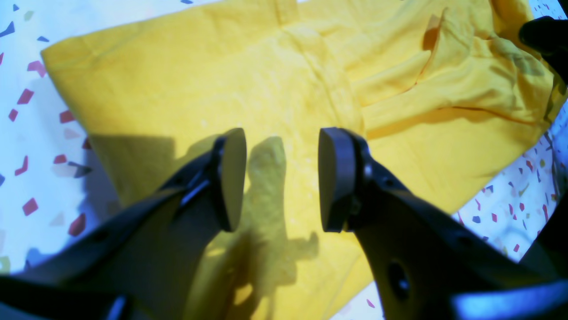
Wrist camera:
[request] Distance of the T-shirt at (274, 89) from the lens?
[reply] 7.0 inches.
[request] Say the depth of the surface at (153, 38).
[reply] 6.3 inches.
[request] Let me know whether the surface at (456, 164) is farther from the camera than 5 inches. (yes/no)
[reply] Yes.
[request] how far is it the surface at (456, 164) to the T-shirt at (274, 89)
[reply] 7.0 inches.
